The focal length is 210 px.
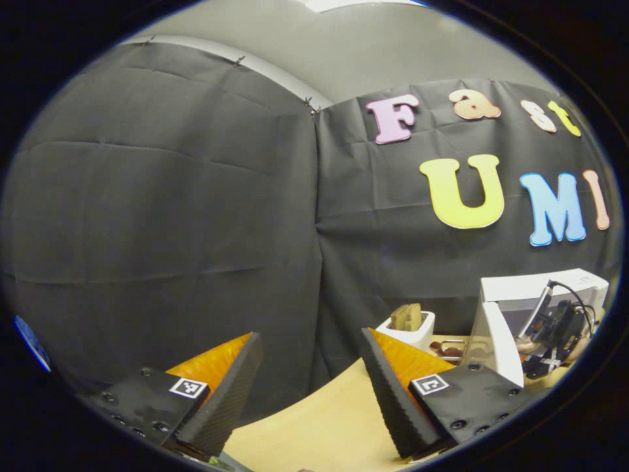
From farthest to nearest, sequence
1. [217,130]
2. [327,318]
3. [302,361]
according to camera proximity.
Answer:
1. [327,318]
2. [302,361]
3. [217,130]

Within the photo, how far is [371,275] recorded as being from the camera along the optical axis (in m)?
0.840

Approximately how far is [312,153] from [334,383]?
112.2 centimetres

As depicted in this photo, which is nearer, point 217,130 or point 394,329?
point 394,329

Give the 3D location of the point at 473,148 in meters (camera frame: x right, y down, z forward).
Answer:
(0.688, -0.432, 0.632)

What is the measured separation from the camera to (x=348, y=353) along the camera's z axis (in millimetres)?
900

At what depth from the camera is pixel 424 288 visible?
71.7 centimetres

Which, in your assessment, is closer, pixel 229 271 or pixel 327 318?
pixel 229 271

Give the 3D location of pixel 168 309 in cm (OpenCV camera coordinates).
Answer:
(-39.3, 22.3, 43.3)

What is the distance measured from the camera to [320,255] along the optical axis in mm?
936

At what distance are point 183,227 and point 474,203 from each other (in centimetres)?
100.1

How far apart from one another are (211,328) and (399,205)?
842 mm

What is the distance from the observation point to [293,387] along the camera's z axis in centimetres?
69.7

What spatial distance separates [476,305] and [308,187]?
92.7 centimetres

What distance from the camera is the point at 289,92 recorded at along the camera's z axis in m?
0.988

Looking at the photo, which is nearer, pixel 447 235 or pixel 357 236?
pixel 447 235

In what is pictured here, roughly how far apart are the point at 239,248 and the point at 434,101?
1.239m

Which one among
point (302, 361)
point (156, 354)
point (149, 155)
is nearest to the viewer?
point (156, 354)

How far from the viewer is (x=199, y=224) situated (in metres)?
0.553

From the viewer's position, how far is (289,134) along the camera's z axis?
3.030ft

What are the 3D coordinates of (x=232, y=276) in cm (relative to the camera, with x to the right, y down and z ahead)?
(-25.7, 14.3, 60.8)

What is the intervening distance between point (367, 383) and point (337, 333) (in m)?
0.524

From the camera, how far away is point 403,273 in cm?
76.6
